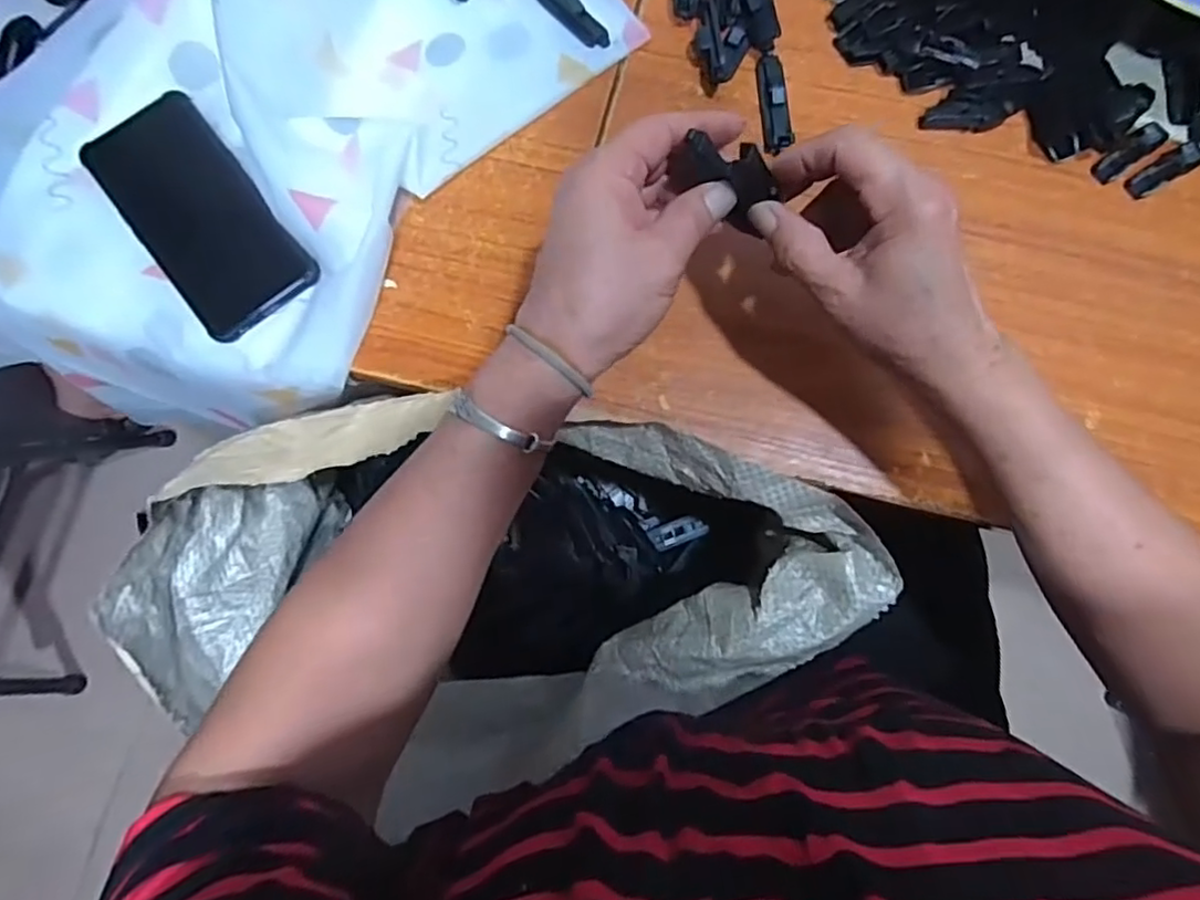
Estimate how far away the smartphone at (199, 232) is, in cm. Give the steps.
Edges: (127, 118), (272, 313)
Real size across the line of sight ~ 15.5 cm
Size in the image = sqrt((272 - 127)**2 + (313 - 118)**2) = 243 px
Focal length ~ 680 px
Distance = focal length * real size / size in the image = 680 * 15.5 / 243 = 43.4 cm
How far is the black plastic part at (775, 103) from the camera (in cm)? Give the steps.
Edges: (768, 52), (780, 151)
Real size across the line of sight ~ 6.7 cm
Size in the image = sqrt((780 - 768)**2 + (151 - 52)**2) = 100 px
Distance = focal length * real size / size in the image = 680 * 6.7 / 100 = 45.6 cm
